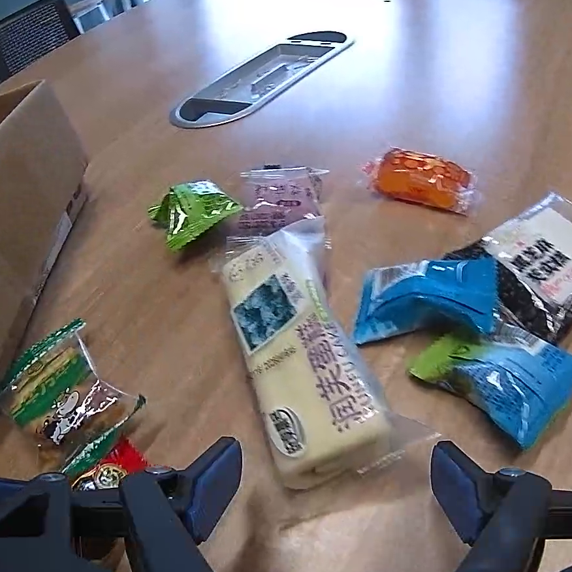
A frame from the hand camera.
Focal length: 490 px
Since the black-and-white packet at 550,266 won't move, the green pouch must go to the right in the image to meet it.
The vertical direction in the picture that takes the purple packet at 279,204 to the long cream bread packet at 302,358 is down.
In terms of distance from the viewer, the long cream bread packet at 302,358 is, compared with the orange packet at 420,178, closer.
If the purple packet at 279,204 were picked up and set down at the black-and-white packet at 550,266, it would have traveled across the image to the right.
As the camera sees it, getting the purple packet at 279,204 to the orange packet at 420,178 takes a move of 7.9 cm to the right, 1.9 cm up and 0.9 cm forward.
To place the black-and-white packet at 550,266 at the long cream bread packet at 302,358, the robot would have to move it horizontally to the left in the image.
